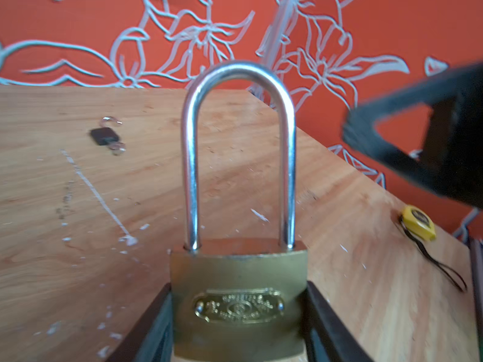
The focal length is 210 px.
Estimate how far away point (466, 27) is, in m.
0.415
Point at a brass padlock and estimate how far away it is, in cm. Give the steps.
Position in the image: (239, 281)
Edge pixels: (185, 212), (294, 212)
Size in the image = 294 - 185 = 109 px
Physical size ~ 4.5 cm
Depth = focal length * physical size / size in the image = 210 * 4.5 / 109 = 8.7 cm
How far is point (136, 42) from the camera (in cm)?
46.1
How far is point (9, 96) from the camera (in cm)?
32.7
